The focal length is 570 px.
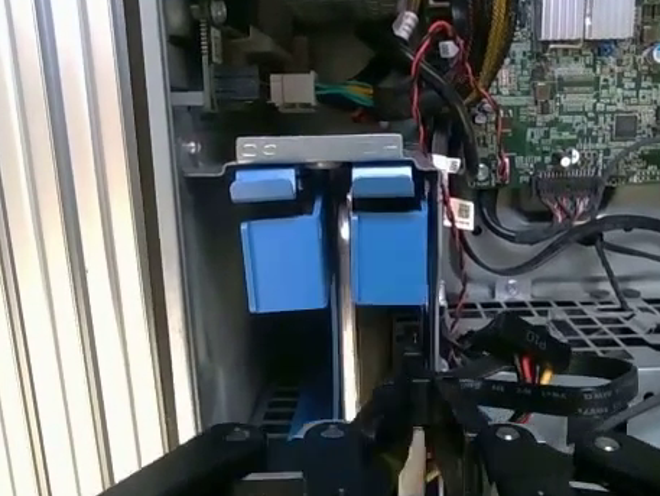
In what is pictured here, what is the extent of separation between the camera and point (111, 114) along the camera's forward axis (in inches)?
12.26

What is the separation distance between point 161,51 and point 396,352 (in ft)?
0.336

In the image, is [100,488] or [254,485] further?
[100,488]

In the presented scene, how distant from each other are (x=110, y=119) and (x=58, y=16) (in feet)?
0.189

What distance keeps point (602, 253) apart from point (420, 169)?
179mm

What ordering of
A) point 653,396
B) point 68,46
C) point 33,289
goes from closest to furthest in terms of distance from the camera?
point 653,396
point 68,46
point 33,289

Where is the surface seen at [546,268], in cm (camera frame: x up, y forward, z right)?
(-1.1, 30.4, 11.8)

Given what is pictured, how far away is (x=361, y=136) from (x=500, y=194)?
0.532ft

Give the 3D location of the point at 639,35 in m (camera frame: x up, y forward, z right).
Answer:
(0.103, 0.263, 0.151)

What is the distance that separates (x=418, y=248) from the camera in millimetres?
156

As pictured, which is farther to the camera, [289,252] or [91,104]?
[91,104]

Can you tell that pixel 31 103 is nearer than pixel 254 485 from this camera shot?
No

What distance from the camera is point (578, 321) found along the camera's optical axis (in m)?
0.269

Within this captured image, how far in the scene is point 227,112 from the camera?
17.4 cm

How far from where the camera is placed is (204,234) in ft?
0.554

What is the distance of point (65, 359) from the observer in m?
0.342

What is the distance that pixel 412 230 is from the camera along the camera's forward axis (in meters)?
0.155

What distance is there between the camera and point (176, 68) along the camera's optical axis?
0.503ft

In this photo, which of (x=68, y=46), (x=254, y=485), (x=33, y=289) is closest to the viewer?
(x=254, y=485)

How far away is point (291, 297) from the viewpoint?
16.1cm

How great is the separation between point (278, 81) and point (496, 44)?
0.088 meters

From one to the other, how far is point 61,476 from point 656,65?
402 millimetres

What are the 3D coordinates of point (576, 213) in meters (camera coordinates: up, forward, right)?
(0.017, 0.280, 0.125)
